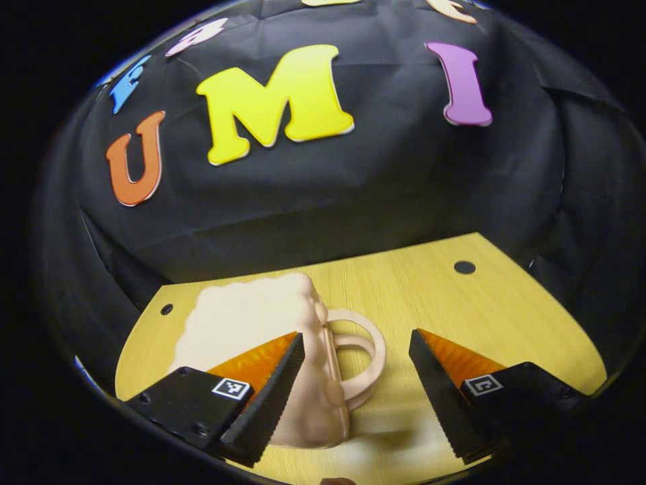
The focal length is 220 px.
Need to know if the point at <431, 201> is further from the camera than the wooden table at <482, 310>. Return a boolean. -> True
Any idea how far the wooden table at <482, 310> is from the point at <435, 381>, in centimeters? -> 32.9 cm.
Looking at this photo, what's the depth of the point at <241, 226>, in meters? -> 0.452 m.
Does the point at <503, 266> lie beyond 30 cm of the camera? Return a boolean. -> True
